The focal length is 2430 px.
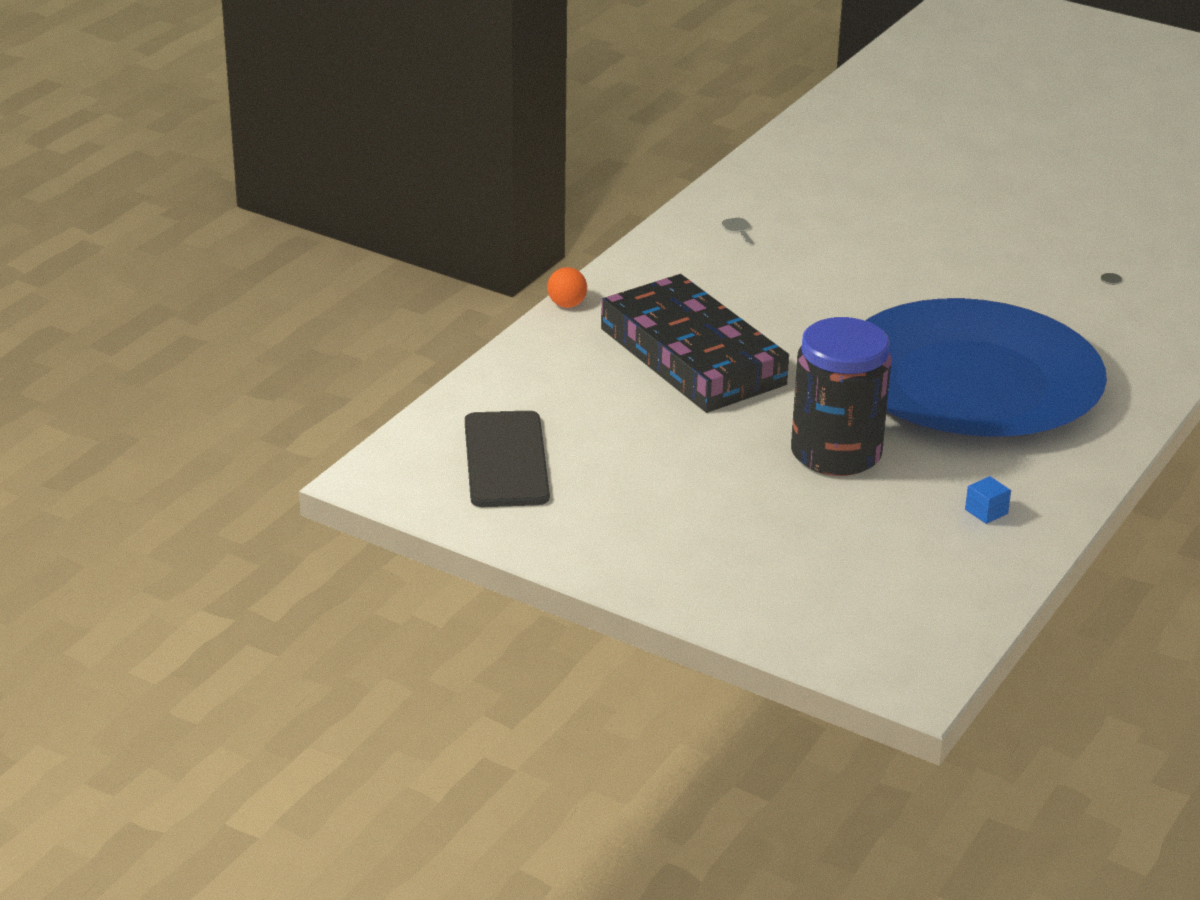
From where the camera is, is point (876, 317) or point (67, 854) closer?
point (876, 317)

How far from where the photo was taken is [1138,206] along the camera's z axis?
260.9 centimetres

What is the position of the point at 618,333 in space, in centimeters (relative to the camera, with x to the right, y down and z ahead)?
(1.8, -11.3, 234.9)

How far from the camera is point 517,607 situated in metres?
3.006

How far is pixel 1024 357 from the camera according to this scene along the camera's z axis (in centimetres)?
233.9

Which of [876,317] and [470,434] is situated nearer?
[470,434]

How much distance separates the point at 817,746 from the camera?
9.179 ft

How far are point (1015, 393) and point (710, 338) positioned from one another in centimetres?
29.1

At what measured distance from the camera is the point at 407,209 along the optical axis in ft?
12.009

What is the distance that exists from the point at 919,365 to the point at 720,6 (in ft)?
7.709

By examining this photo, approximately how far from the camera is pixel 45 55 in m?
4.321

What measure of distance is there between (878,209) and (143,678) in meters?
1.031

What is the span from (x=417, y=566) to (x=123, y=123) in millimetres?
1368

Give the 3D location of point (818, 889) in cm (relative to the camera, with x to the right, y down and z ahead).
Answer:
(23.4, 47.1, 260.4)

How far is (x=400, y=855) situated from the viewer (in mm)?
2636

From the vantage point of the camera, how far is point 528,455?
217.7 centimetres

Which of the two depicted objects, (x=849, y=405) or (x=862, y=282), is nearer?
(x=849, y=405)

